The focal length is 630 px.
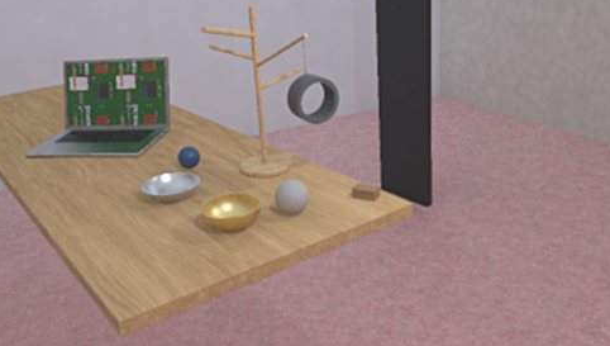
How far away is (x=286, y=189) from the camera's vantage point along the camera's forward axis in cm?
120.9

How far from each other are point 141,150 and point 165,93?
24.2cm

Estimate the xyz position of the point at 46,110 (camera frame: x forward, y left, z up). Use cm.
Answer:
(213.5, 89.7, 21.4)

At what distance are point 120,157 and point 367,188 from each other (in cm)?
69.6

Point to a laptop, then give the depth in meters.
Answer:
(112, 109), 1.834 meters

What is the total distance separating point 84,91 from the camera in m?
1.843

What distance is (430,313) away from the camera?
2524 millimetres

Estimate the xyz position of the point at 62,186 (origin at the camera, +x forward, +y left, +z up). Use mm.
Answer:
(1455, 567, -33)

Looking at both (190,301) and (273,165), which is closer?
(190,301)

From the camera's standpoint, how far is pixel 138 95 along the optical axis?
181.6cm

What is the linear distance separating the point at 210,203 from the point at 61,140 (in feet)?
2.458

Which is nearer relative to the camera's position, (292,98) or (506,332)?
(292,98)

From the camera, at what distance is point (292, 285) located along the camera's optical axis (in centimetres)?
276.4

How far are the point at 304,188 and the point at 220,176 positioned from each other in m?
0.301

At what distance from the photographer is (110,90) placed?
72.00 inches

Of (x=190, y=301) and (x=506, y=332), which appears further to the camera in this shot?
(x=506, y=332)

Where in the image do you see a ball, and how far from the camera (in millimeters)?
[291, 197], 1204 millimeters

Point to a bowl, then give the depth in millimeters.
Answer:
(171, 186), 1391 millimeters

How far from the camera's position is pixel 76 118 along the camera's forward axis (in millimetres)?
1856

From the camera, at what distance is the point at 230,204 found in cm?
124.9
